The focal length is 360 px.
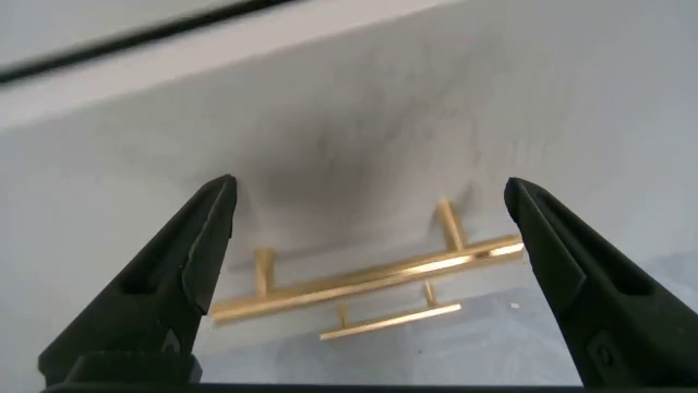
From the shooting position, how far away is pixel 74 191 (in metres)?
0.141

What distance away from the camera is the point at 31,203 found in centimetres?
14.3

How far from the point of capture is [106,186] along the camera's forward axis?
0.463 ft

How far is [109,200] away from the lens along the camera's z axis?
0.484 ft

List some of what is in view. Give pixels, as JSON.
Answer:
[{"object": "gold handle", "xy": [365, 277]}]

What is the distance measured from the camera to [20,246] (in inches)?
6.32
